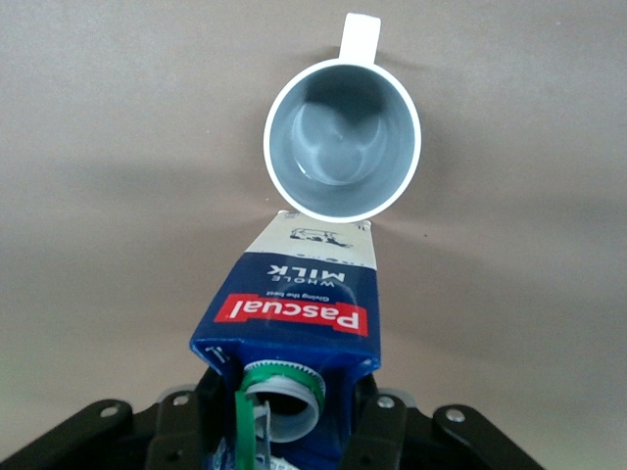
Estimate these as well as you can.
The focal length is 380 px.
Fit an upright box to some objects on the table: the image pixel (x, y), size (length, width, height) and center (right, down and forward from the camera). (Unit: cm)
- white mug: [342, 138]; [9.3, 8.0, 9.6]; [1.4, -6.5, 23.8] cm

